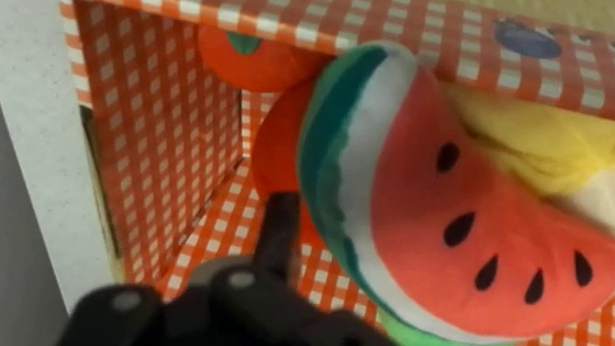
- Please tell me the depth of point 39,67 as seen from the camera. In centimeters, please. No need to be exact.
- 35 cm.
- How far is point 272,300 from where the picture was taken in centimeters? No need to be exact.
- 11 cm.
- Please report the distance between the lens and point 473,319. In centimeters, please. No need to be exact.
- 19 cm.
